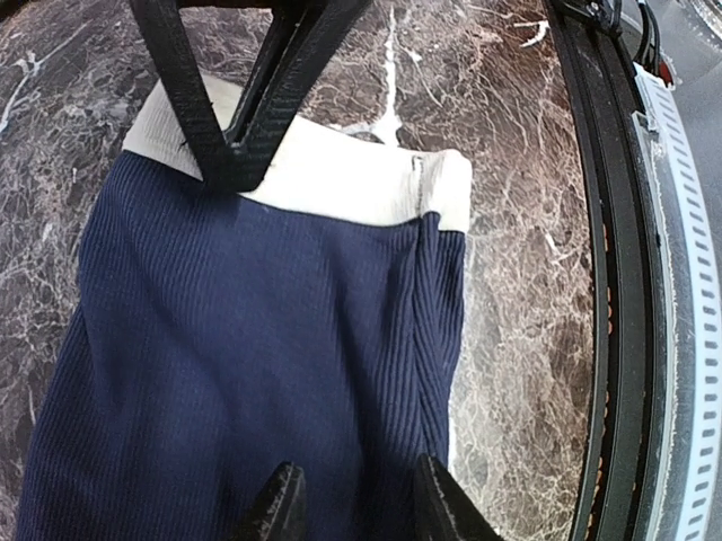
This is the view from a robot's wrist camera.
What's the camera's distance to the surface at 175,25?
roughly 7.7 cm

What's the camera's distance to the surface at 122,414?
roughly 11.2 cm

What's the camera's distance to the surface at 468,471?
roughly 13.4 cm

